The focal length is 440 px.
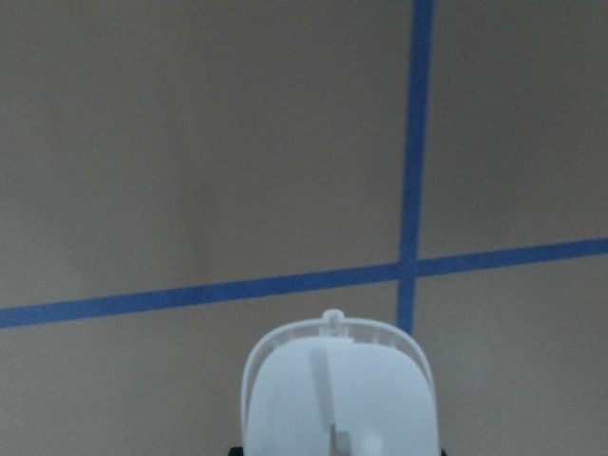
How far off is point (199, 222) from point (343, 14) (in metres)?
0.119

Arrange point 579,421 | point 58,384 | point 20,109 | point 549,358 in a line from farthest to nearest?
point 579,421
point 549,358
point 58,384
point 20,109

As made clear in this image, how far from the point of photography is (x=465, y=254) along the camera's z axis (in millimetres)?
248

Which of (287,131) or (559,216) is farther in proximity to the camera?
(559,216)

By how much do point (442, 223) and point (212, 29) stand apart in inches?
5.84

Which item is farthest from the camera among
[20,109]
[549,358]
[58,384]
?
[549,358]

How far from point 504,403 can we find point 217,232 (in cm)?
21.5

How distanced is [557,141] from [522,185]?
29mm

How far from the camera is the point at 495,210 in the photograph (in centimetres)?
23.8

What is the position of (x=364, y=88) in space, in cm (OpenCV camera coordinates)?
(2.9, -6.7, 21.0)

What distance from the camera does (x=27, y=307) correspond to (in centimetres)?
22.0

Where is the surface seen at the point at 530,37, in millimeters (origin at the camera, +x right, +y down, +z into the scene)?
(111, -94, 215)

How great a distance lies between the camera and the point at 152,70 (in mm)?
194

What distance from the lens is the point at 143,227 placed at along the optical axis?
216 mm

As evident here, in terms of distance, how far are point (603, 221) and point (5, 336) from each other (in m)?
0.334

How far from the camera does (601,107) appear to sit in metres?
0.232

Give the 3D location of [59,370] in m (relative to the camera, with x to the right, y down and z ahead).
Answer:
(-0.127, 0.073, 0.228)

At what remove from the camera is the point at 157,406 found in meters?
0.248

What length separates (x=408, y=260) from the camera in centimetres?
24.4

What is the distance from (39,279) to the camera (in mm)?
212

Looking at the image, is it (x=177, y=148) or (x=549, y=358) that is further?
(x=549, y=358)

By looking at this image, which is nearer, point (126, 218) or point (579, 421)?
point (126, 218)

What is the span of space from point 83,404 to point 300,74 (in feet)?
0.673
